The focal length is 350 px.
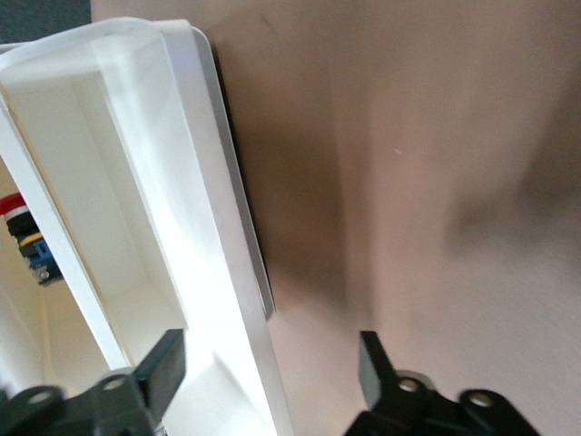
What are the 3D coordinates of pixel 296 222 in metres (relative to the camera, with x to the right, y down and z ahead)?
(0.002, 0.000, 0.278)

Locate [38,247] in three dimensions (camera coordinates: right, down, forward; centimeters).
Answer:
(-20.2, 2.0, 27.7)

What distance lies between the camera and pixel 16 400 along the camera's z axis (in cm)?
10.0

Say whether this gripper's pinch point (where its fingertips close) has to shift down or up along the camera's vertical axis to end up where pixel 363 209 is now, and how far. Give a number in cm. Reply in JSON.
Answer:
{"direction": "up", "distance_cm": 7.0}

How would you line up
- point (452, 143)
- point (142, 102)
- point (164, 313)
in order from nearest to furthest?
point (452, 143) < point (142, 102) < point (164, 313)

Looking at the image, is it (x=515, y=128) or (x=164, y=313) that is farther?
(x=164, y=313)

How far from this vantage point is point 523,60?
119mm

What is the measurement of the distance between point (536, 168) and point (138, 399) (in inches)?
6.04

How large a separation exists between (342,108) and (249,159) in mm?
127

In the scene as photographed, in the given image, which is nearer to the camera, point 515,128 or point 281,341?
point 515,128

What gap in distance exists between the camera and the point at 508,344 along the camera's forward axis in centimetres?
16.2

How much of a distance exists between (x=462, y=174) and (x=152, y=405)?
150 millimetres

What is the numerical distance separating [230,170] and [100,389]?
231 mm

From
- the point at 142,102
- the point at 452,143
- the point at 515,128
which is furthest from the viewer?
the point at 142,102

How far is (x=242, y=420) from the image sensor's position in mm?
326

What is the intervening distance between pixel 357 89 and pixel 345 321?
0.558 ft

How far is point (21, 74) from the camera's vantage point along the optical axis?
224mm

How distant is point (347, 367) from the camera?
0.294 metres

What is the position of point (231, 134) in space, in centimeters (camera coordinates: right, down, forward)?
(-5.5, -7.8, 31.3)

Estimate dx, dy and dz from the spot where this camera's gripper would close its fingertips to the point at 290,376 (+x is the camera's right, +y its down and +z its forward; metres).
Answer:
(0.006, 0.120, 0.249)

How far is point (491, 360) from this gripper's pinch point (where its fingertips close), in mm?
109

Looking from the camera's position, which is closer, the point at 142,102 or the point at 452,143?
the point at 452,143

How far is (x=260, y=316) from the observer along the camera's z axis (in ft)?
0.839

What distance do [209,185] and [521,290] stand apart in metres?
0.173

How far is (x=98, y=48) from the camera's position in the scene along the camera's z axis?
0.234m

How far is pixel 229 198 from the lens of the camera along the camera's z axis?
0.753ft

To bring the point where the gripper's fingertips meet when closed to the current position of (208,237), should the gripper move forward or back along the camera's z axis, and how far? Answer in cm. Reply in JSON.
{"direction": "forward", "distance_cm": 8.3}
